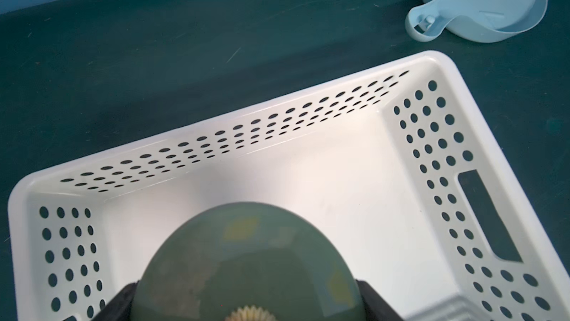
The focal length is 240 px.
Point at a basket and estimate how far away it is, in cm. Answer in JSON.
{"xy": [374, 152], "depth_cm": 24.9}
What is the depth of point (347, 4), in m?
0.29
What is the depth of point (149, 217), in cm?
23.1
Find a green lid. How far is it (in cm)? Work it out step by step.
Pixel: (246, 254)
Endpoints: (143, 274), (351, 274)
Size in pixels = 351 - 143 = 208 px
True size ≈ 6.6 cm
Distance = focal length * true size / size in pixels = 240 * 6.6 / 208 = 7.6 cm
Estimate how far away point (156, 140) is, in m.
0.17
